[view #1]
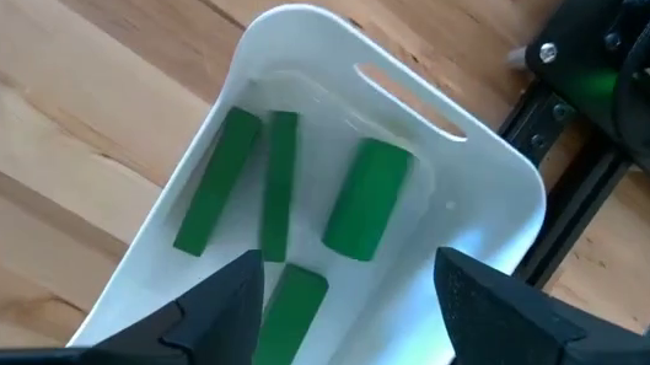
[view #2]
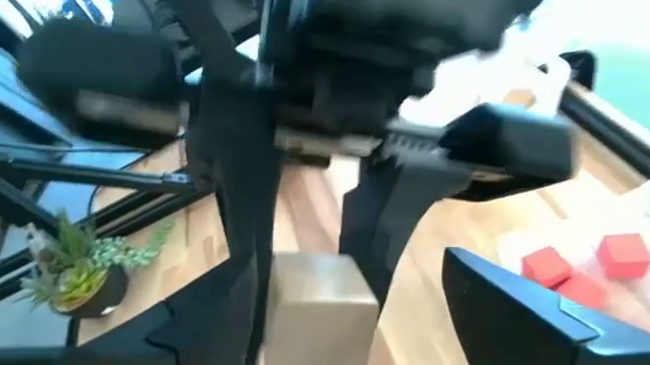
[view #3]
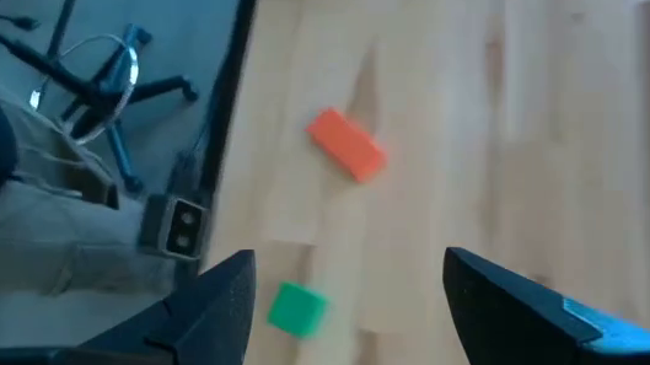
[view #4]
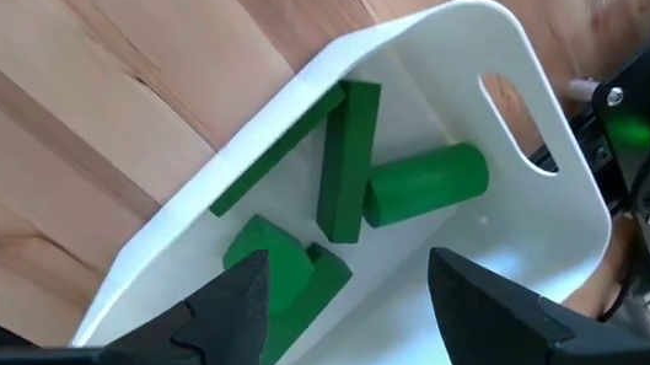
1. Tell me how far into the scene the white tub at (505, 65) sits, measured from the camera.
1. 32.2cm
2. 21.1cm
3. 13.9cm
3
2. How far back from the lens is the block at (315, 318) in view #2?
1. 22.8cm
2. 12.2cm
2
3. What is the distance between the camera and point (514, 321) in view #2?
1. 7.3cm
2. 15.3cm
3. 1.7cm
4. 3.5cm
1
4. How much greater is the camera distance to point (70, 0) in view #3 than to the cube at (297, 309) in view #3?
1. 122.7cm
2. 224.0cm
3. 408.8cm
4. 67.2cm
1
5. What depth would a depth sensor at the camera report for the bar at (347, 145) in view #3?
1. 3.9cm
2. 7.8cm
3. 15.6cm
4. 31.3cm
4
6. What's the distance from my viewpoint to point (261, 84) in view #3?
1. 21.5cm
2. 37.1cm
2
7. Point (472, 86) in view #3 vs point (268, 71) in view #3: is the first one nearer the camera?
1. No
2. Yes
2
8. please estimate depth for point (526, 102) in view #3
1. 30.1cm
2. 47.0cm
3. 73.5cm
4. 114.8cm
1
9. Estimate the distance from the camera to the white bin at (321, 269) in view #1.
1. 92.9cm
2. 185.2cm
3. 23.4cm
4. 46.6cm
3
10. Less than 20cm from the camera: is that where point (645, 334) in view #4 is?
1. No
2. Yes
1
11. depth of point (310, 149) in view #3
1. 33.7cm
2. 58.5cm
1
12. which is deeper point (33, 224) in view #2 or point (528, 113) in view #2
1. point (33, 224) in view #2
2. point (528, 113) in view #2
1
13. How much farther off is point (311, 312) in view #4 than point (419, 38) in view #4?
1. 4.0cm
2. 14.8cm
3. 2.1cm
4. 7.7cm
1
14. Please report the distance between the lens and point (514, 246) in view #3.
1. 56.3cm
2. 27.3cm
2
